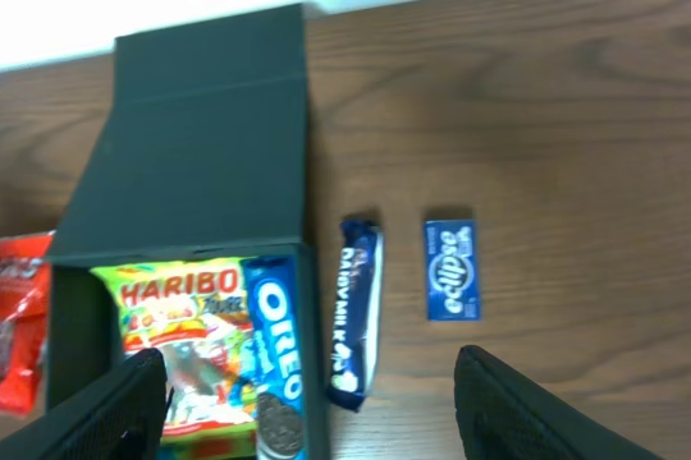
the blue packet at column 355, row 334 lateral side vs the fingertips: Right
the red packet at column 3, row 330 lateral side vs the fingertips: Left
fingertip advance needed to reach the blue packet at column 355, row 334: 18.6cm
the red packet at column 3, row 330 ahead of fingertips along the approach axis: 21.8cm
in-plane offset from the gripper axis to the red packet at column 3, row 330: Left: 26.7cm, down: 16.1cm
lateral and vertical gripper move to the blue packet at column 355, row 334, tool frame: Right: 3.8cm, down: 13.6cm
